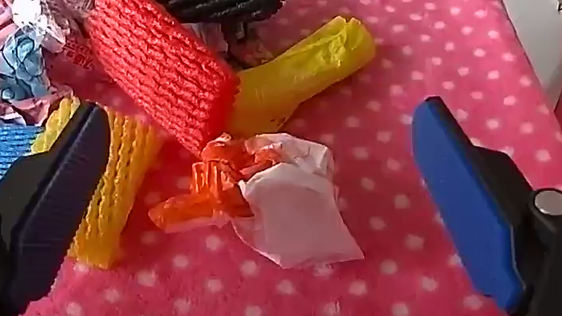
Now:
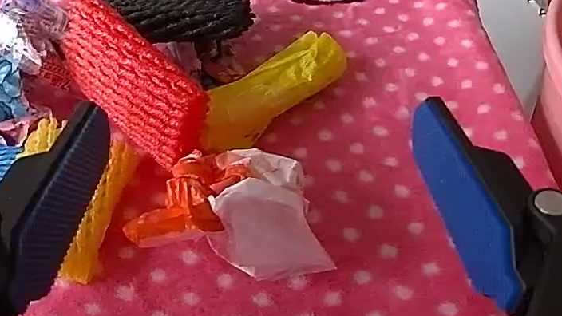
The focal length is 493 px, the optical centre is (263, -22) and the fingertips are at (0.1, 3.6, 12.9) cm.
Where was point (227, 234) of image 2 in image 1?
[255, 220]
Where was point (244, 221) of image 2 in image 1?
[273, 207]
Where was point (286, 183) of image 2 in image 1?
[317, 170]
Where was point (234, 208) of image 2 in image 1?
[264, 194]
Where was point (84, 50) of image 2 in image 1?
[110, 29]
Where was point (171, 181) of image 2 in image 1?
[197, 165]
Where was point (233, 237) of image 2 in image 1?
[261, 223]
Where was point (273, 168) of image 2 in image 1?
[304, 154]
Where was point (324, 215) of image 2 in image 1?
[351, 203]
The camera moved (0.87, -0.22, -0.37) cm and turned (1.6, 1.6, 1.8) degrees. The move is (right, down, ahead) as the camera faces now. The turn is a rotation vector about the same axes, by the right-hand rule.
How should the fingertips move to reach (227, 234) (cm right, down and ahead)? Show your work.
In image 1: (255, 220)
Lens distortion: too large to triangulate
Depth by eye ~ 16.7 cm
Right of the camera ~ -1.4 cm
Down from the camera ~ 9.6 cm
From the fingertips = (right, down, depth) - fingertips = (-1.4, 9.6, 16.7) - (0.1, 3.6, 12.9) = (-1.5, 6.0, 3.8) cm
Between the fingers? no
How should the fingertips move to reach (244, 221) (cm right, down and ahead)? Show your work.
In image 1: (273, 207)
Lens distortion: too large to triangulate
Depth by eye ~ 16.1 cm
Right of the camera ~ -0.7 cm
Down from the camera ~ 8.7 cm
From the fingertips = (right, down, depth) - fingertips = (-0.7, 8.7, 16.1) - (0.1, 3.6, 12.9) = (-0.8, 5.1, 3.2) cm
Between the fingers? no
